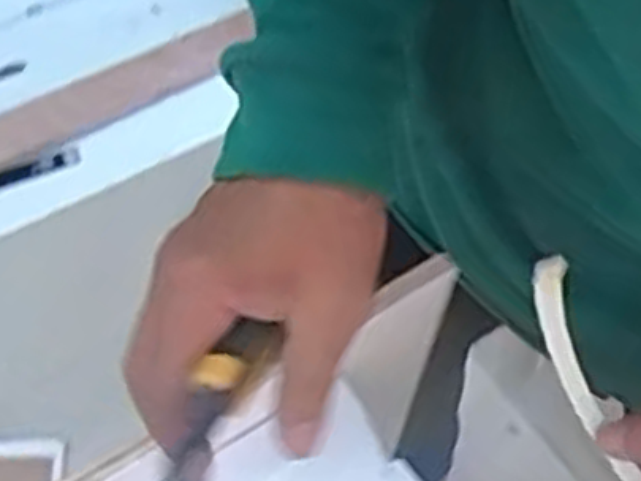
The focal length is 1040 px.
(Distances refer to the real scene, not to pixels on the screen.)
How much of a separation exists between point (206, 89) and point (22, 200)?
29.3 centimetres

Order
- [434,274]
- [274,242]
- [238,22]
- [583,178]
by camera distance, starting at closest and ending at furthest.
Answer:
[274,242] < [583,178] < [434,274] < [238,22]

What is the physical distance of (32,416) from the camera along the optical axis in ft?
4.041

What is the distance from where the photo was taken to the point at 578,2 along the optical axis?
14.20 inches

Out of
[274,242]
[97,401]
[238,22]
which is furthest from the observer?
[238,22]

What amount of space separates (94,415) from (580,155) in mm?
894

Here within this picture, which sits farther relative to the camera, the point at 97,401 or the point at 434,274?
the point at 97,401

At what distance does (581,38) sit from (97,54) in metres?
1.246

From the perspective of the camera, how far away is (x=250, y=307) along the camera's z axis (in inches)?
14.75

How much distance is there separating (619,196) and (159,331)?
0.203m

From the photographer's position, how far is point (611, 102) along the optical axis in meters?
0.391

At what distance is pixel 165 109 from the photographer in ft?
4.775

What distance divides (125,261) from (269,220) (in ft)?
3.272

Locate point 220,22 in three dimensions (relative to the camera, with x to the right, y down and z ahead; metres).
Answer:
(-0.146, -0.318, 1.525)

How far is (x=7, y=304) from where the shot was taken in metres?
1.305

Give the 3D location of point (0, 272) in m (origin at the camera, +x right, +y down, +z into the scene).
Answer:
(-0.405, 0.041, 1.324)

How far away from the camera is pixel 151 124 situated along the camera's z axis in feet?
4.735

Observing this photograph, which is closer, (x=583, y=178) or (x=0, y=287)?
(x=583, y=178)

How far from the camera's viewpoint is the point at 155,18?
1557 millimetres

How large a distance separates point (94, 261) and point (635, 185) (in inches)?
39.27

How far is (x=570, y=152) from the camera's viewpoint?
459 millimetres

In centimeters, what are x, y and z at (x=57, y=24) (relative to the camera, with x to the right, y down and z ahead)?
(-39.3, -32.3, 156.6)
